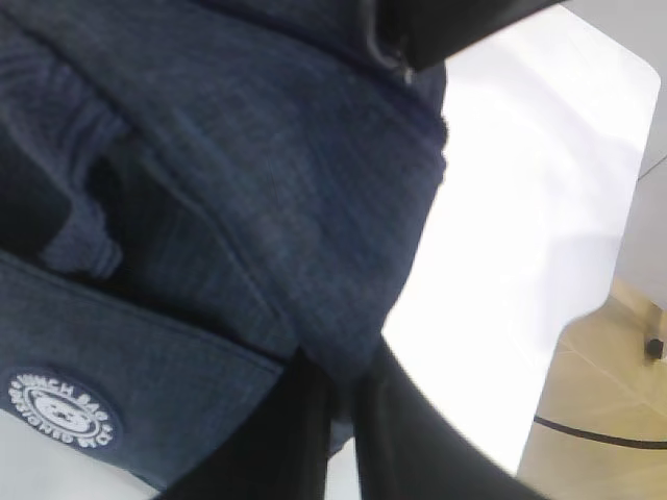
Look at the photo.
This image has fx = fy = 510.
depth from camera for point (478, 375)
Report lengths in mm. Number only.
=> 295
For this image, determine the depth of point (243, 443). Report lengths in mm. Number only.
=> 73
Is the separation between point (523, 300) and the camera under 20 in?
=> Yep
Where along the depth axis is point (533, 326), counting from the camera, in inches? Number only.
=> 12.8
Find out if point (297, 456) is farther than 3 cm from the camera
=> Yep
